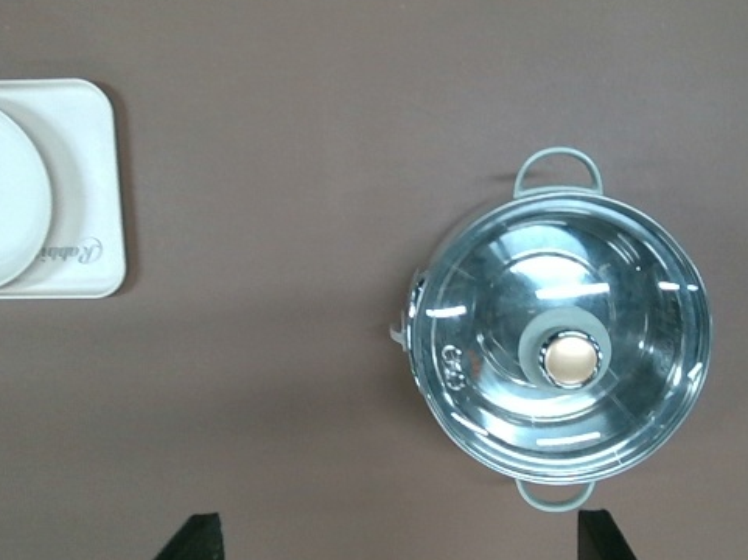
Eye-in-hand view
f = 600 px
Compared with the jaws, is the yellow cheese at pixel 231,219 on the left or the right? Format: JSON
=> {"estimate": null}
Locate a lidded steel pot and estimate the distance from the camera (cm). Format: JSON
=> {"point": [562, 355], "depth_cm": 43.6}
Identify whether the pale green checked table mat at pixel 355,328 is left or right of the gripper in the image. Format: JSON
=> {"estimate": null}
